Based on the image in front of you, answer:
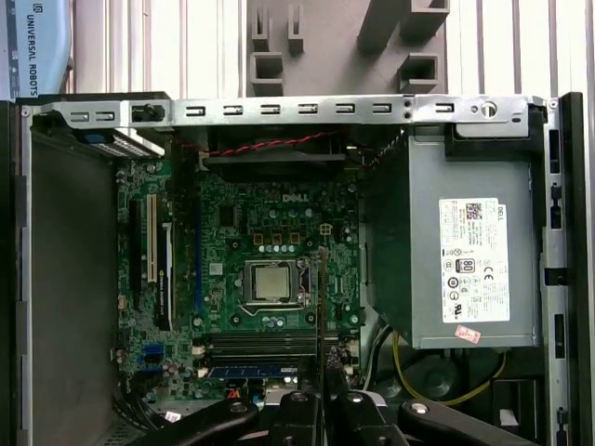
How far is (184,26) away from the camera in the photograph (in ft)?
1.271

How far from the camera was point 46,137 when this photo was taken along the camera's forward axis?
0.262 metres

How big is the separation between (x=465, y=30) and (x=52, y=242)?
17.18 inches

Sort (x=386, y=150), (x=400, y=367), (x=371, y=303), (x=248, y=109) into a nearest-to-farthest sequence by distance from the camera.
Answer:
(x=248, y=109) → (x=386, y=150) → (x=400, y=367) → (x=371, y=303)

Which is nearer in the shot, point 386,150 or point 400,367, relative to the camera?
point 386,150

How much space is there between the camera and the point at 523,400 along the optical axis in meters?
0.229

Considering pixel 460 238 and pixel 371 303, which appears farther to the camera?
pixel 371 303

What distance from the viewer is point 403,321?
24.9 cm

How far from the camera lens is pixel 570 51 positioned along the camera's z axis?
1.277ft

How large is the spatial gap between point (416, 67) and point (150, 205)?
29.4 cm

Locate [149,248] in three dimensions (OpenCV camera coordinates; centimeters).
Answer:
(-14.3, 2.0, 35.8)

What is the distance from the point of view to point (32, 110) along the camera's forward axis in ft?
0.727

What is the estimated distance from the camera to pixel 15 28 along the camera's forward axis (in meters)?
0.356

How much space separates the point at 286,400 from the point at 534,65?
0.438m

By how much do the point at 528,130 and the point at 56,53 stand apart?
0.412 m

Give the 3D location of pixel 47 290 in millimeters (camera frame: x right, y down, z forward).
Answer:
(-170, 43, 249)

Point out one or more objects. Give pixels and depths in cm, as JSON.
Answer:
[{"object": "green motherboard", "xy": [270, 223], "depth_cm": 37.1}, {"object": "grey power supply", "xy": [465, 259], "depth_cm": 23.0}, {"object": "processor", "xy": [271, 281], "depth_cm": 36.5}]

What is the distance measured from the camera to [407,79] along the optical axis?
0.378 meters
